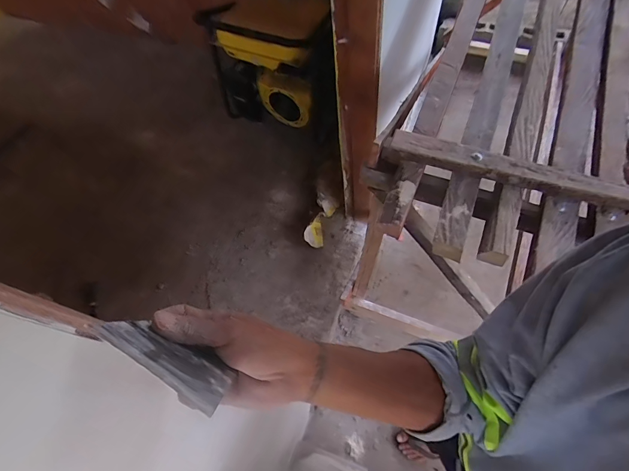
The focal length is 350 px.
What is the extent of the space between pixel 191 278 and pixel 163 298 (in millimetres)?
144

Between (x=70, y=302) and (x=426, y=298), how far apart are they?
6.985 ft

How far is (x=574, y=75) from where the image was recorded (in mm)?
777

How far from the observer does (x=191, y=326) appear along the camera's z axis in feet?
0.921

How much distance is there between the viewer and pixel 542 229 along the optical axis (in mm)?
598

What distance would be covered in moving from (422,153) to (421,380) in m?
0.433

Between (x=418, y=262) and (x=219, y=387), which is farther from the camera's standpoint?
(x=418, y=262)

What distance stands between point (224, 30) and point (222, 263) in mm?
956

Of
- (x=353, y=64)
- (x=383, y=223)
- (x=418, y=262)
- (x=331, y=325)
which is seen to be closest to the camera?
(x=383, y=223)

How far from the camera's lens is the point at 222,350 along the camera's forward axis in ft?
0.929

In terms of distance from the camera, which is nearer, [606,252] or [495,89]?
[606,252]

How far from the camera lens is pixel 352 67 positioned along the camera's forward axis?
0.888m

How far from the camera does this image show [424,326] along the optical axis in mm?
1262

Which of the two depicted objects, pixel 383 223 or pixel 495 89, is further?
pixel 495 89

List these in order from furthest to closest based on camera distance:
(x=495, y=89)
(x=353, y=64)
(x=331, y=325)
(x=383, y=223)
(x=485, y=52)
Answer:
(x=485, y=52), (x=331, y=325), (x=353, y=64), (x=495, y=89), (x=383, y=223)

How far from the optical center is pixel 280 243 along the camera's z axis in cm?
161.5

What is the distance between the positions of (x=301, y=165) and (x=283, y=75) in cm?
43.8

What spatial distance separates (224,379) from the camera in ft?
0.883

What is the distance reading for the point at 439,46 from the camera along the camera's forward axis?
75.20 inches

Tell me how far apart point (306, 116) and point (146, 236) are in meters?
1.033

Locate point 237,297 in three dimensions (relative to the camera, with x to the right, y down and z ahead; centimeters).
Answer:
(-34.0, 27.6, 154.0)

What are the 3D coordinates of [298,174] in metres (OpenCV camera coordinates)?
(-0.080, -0.314, 1.792)

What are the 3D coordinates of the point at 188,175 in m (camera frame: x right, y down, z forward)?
(-0.680, -0.323, 1.880)
